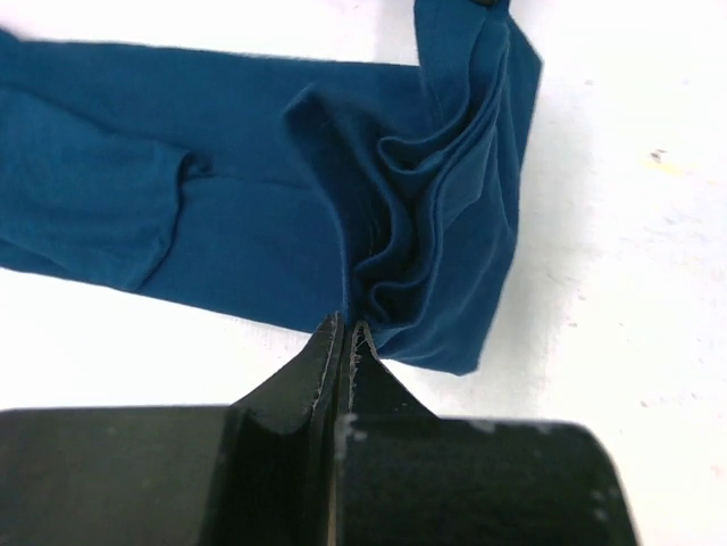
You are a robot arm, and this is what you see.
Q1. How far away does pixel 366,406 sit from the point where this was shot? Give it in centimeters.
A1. 7.7 cm

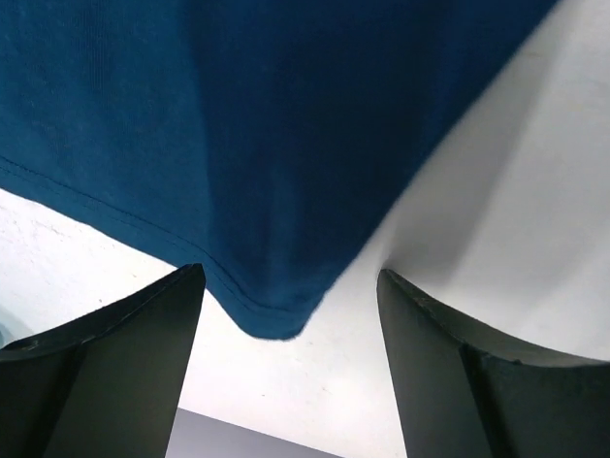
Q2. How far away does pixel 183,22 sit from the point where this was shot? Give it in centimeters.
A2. 9.7 cm

